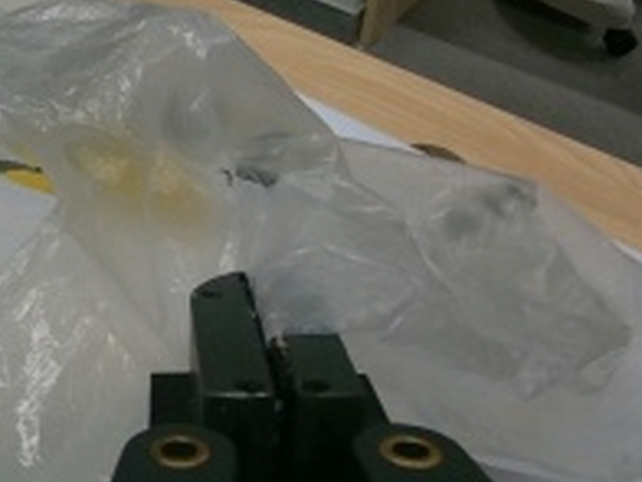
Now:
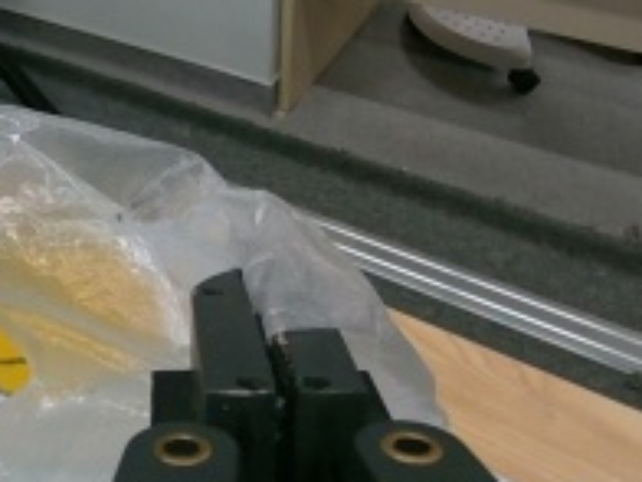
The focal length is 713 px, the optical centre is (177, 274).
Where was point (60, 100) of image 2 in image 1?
hidden
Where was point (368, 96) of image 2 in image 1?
[453, 40]
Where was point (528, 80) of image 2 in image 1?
[625, 42]
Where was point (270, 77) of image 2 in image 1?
[355, 5]
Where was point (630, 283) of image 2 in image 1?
out of view
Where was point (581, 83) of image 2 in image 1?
out of view
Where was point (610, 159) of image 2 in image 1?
out of view
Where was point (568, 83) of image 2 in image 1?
out of view
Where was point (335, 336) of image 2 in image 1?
on the gripper
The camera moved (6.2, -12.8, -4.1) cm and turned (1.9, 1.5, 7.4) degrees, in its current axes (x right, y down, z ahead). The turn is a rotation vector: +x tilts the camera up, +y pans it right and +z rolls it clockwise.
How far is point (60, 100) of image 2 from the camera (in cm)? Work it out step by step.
In image 1: hidden, so can't triangulate
Estimated depth ≈ 174.5 cm
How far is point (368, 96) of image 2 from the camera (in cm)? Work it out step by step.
In image 1: (453, 40)
Lens distortion: small
Corrected for the turn = (453, 40) rotated by (-1.9, -1.5, -7.4) degrees = (399, 36)
Shift in y = 36 − 96 = -60 px
Pixels from centre = 36 − 274 = -238 px
Depth = (focal length × move down − pixels from centre × move ahead) ÷ shift = (713 × (-12.8) − (-238) × (-4.1)) ÷ (-60) = (-9126.4 − 975.8) ÷ (-60) = -10102.2 ÷ (-60) = 168.4 cm
